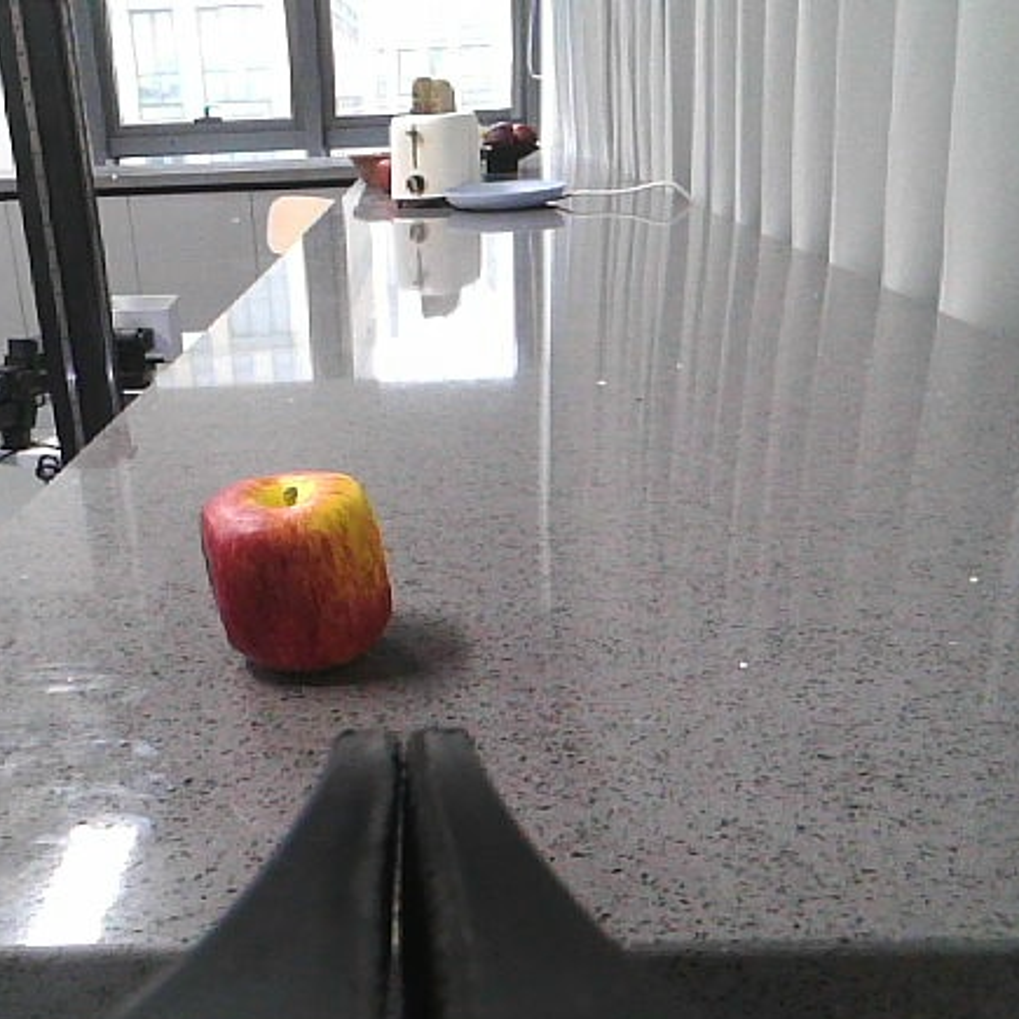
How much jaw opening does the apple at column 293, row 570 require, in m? 0.064 m
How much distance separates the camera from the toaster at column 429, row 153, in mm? 2207 mm
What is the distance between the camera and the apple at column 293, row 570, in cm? 40.0 cm
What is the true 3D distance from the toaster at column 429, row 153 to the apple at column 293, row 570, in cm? 194.8 cm
